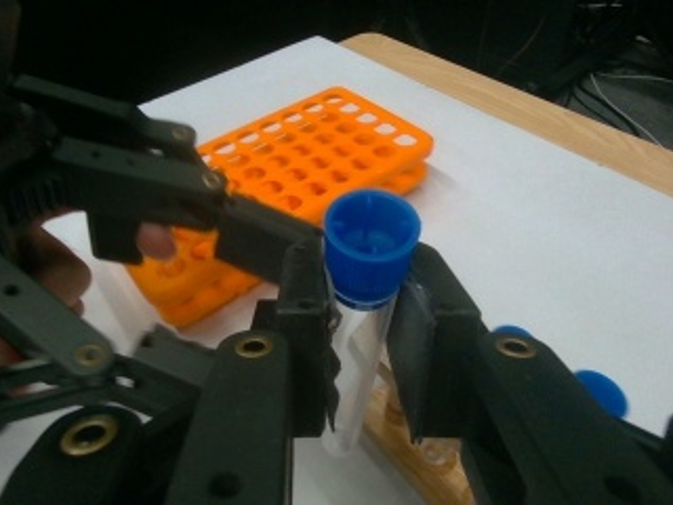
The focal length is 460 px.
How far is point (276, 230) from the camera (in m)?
0.131
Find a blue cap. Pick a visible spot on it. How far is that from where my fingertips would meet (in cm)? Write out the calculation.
Where the fingertips would meet: pixel (348, 278), depth ≈ 11.2 cm
Blue cap: pixel (373, 226), depth ≈ 7.0 cm
Forward = object depth - fingertip depth = 7.0 - 11.2 = -4.2 cm
Right of the fingertips ≈ 0.0 cm
Down from the fingertips ≈ -1.0 cm
Distance = √(forward² + right² + down²) = √((-4.2)² + 0.0² + (-1.0)²) = 4.3 cm
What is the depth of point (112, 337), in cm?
30.7
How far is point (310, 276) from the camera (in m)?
0.082
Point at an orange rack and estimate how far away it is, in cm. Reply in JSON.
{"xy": [331, 146], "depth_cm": 35.8}
